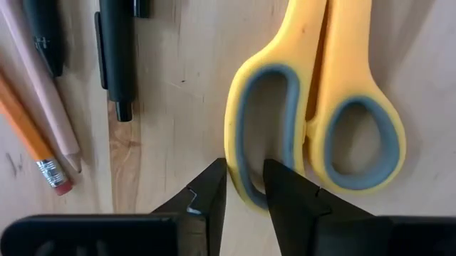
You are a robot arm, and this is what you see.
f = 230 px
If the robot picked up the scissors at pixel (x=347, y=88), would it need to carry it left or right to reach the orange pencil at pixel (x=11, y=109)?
left
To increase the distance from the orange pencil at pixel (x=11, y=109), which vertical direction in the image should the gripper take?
down
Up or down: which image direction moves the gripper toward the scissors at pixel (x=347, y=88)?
up
